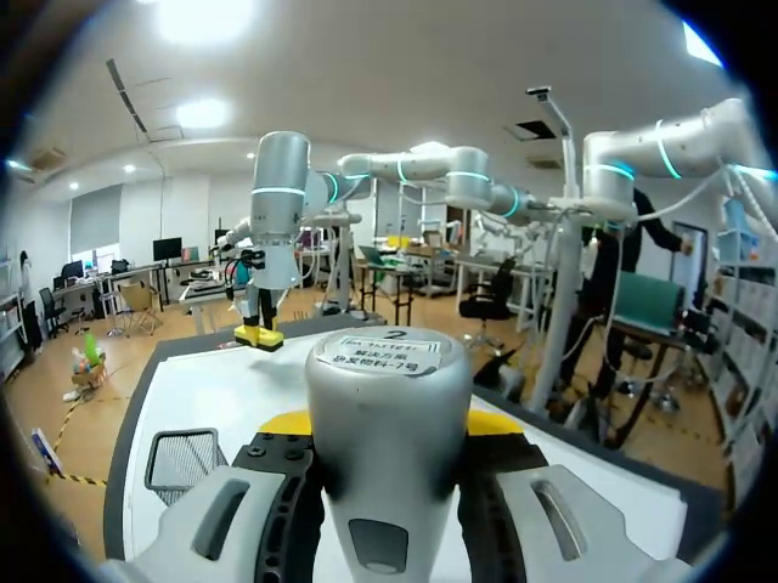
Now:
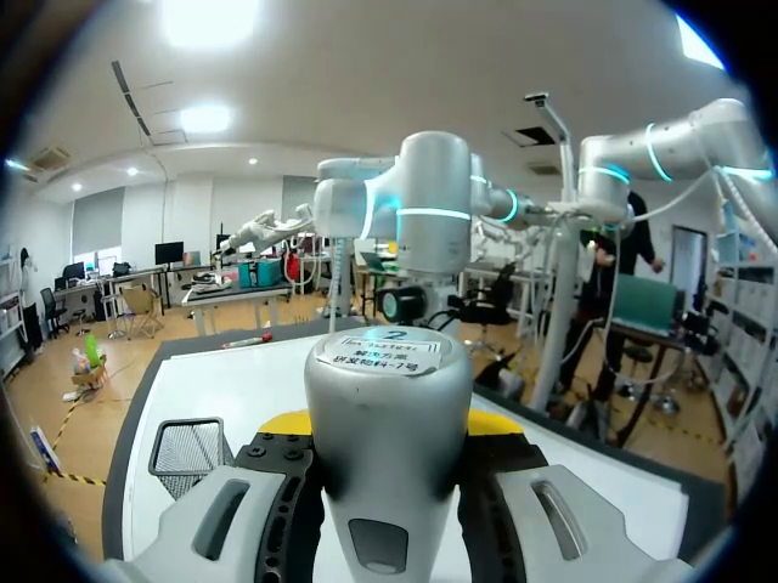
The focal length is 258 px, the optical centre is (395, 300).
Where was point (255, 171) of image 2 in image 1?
[252, 166]
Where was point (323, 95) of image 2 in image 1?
[322, 89]
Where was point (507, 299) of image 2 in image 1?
[507, 293]
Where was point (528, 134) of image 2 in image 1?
[528, 127]
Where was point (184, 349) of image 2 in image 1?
[180, 349]
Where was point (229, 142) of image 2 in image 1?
[225, 137]
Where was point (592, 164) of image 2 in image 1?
[597, 161]
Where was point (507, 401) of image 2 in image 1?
[506, 402]
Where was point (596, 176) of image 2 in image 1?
[601, 174]
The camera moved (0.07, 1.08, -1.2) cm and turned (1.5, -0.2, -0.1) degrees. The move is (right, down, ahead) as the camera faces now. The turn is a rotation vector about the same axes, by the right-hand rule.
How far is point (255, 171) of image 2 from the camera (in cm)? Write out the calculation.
In image 1: (252, 166)
Lens distortion: too large to triangulate
Estimated depth ≈ 397.9 cm
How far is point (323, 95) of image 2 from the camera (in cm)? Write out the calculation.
In image 1: (322, 89)
Lens distortion: too large to triangulate
Estimated depth ≈ 200.2 cm
